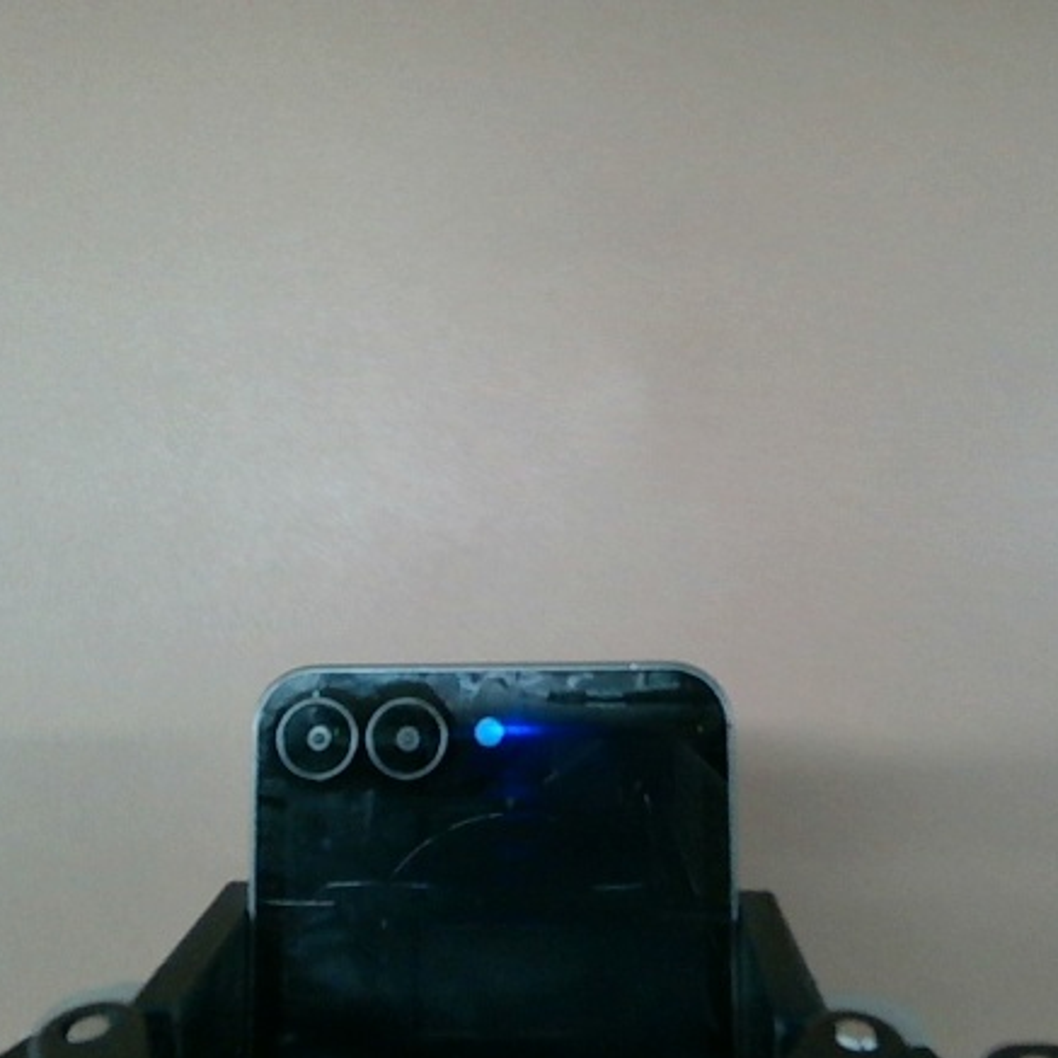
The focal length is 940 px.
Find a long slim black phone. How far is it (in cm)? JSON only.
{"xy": [497, 884], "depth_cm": 13.8}
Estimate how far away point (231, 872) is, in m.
0.300
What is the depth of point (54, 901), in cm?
29.7
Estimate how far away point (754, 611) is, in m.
0.311
